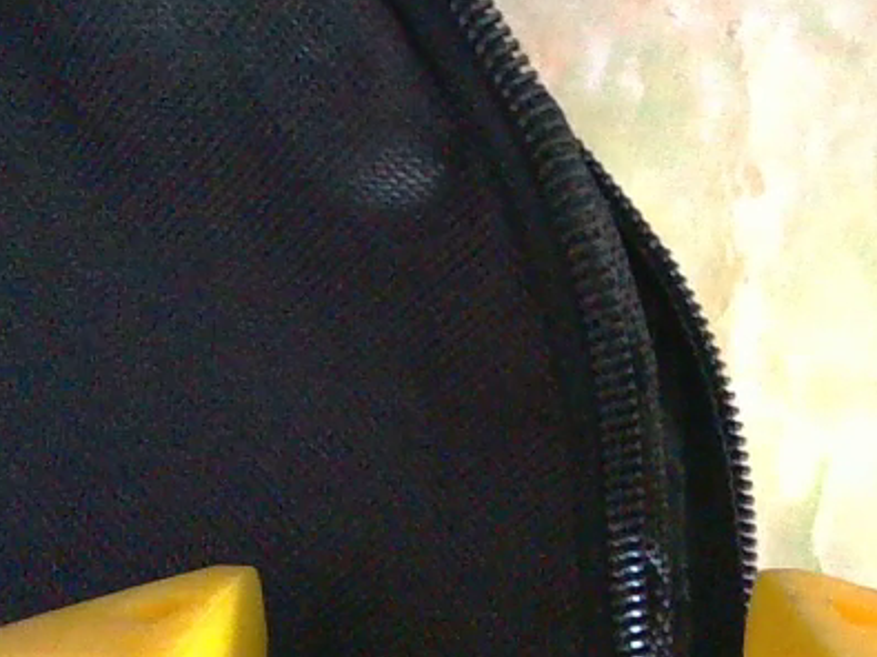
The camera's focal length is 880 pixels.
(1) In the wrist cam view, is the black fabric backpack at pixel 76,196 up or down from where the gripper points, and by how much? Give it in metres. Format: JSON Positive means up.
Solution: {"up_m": 0.023}
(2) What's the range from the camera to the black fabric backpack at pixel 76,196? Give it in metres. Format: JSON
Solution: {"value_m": 0.124}
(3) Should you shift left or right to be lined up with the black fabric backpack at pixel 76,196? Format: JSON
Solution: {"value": "left"}
